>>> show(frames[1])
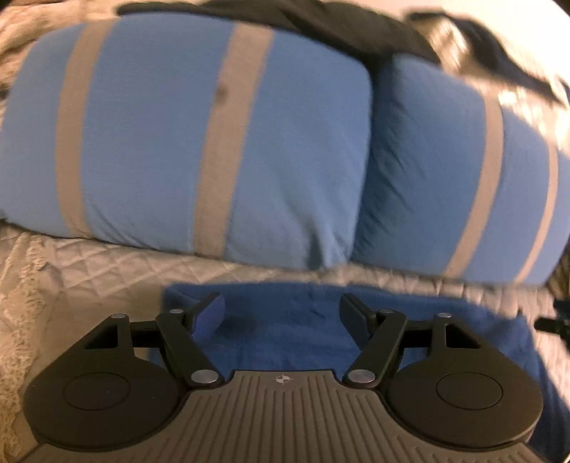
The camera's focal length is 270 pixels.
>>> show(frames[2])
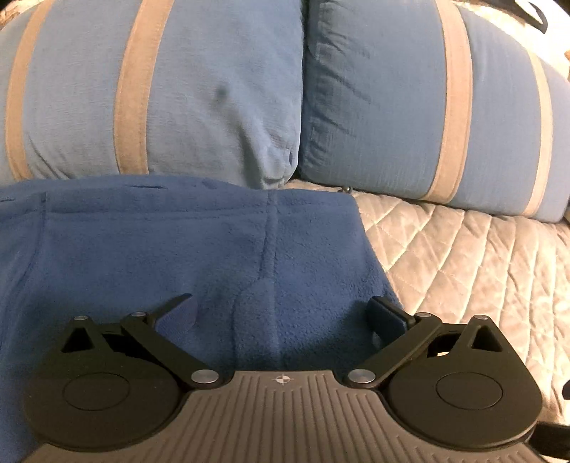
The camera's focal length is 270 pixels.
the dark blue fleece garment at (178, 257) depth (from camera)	14.2 cm
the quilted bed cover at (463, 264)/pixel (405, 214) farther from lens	Pixel (405, 214)
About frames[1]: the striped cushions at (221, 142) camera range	26.6 cm
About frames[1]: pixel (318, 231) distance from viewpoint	32.9 cm
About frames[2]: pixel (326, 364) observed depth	10.7 cm
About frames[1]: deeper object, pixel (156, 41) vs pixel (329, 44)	Pixel (329, 44)
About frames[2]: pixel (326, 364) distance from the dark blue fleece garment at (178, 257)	9.8 cm
